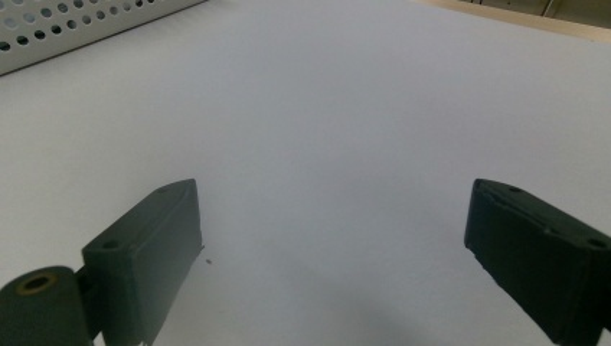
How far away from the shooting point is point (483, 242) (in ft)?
0.289

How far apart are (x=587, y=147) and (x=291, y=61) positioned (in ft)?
0.769

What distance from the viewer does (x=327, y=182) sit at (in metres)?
0.192

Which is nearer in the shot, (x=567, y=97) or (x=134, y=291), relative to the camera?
(x=134, y=291)

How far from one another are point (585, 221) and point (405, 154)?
0.100 metres

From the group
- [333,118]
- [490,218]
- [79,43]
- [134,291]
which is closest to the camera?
[134,291]

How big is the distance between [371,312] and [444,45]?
27.2 centimetres

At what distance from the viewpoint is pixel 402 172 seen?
0.195 m

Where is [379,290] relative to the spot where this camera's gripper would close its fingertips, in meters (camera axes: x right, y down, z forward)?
(0.026, 0.048, 0.034)

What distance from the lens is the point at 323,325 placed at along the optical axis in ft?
0.448

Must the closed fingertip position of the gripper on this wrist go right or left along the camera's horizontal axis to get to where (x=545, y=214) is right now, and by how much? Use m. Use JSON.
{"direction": "right", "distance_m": 0.048}

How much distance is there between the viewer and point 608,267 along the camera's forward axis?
0.059 metres

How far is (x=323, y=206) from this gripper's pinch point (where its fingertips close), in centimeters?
6.8

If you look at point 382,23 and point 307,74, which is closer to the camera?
point 307,74

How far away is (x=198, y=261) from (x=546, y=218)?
0.144 m

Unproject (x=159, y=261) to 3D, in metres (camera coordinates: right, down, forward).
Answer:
(-0.033, 0.020, 0.070)

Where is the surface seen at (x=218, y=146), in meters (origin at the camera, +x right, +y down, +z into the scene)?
(-0.060, -0.018, 0.217)

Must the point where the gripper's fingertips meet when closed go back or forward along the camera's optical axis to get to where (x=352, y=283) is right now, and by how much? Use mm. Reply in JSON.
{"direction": "forward", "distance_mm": 36}

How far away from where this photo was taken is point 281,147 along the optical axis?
214mm

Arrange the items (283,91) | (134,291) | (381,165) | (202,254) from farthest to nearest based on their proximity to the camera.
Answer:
(283,91) → (381,165) → (202,254) → (134,291)

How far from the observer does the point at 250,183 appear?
192mm

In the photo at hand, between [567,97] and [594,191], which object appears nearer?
[594,191]

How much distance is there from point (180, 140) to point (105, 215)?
6.9cm

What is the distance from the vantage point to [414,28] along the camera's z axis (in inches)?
13.15

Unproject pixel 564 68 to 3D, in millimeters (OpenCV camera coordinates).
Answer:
(224, -90, 269)

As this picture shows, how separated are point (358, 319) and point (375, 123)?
0.138 metres

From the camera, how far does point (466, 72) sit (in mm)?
270
